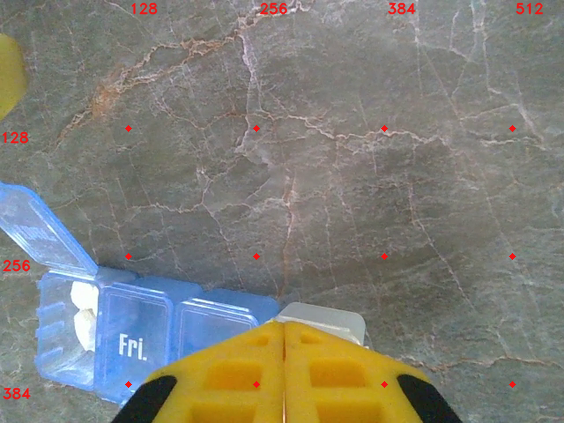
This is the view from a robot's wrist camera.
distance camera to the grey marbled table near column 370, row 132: 10.6 centimetres
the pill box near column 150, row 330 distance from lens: 11.2 centimetres
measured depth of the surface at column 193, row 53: 12.2 centimetres
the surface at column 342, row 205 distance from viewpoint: 11.0 centimetres
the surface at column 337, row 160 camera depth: 10.9 centimetres
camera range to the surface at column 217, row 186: 12.3 centimetres
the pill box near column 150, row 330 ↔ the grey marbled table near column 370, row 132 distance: 9.5 centimetres
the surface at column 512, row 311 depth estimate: 9.8 centimetres
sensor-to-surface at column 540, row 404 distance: 9.7 centimetres
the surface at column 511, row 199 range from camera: 9.6 centimetres
